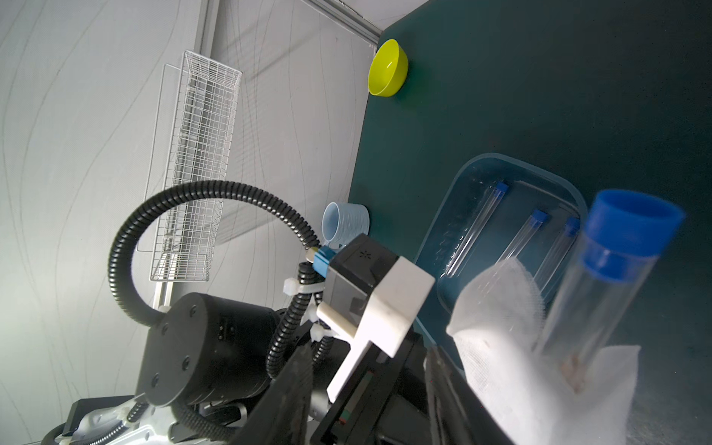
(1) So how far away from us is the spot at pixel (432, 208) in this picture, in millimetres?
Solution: The depth is 461 mm.
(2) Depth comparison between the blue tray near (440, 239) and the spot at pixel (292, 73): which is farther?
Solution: The spot at pixel (292, 73) is farther.
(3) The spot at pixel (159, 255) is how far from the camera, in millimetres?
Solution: 560 mm or so.
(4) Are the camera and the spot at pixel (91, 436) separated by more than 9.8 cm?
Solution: yep
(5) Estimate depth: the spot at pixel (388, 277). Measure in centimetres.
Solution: Close to 12.0 cm.
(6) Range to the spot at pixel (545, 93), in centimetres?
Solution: That's 32.5 cm.
